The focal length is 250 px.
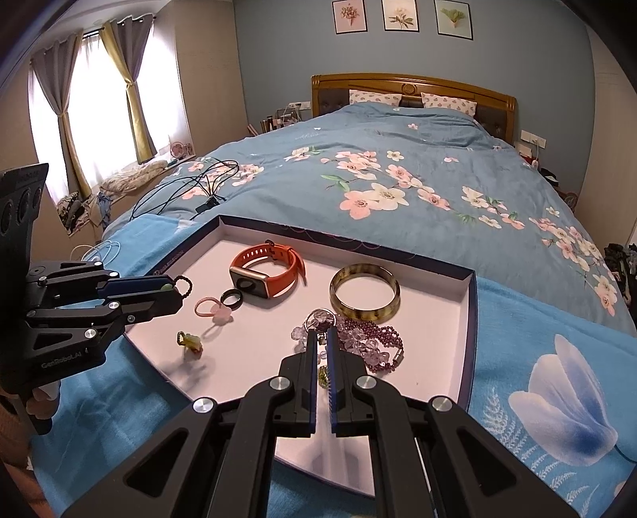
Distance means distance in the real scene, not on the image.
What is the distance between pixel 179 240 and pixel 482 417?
389 mm

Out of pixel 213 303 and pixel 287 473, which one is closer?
pixel 287 473

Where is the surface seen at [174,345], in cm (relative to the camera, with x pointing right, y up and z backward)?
(-13.1, -6.2, -18.6)

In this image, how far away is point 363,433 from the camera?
6.8 centimetres

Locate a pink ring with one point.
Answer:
[209, 309]

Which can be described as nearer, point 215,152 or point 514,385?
point 514,385

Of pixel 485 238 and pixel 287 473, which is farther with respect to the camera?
pixel 485 238

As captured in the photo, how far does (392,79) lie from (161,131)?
89.74 inches

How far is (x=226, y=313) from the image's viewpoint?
0.204 meters

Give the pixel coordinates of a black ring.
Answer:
(232, 298)

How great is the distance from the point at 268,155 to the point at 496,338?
3.261 feet

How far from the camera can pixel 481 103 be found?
3.965 feet

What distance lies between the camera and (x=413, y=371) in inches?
6.21

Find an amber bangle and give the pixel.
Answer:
(364, 293)

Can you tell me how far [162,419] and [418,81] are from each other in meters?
2.275

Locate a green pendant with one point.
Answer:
(181, 285)

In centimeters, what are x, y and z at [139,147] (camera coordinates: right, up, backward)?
(-177.9, 126.9, -166.6)

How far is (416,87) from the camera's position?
1.411 metres

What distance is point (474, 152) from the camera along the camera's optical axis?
0.945 m

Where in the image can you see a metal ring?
(321, 317)

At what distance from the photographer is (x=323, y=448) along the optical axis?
0.124 meters

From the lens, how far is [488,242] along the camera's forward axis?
0.383m

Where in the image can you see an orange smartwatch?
[265, 269]
